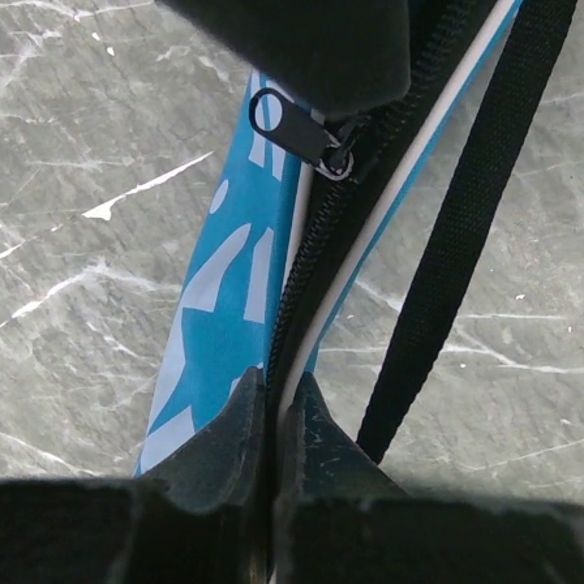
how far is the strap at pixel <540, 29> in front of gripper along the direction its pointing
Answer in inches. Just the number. 6.0
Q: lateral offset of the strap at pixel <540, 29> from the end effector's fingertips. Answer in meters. right: 0.098
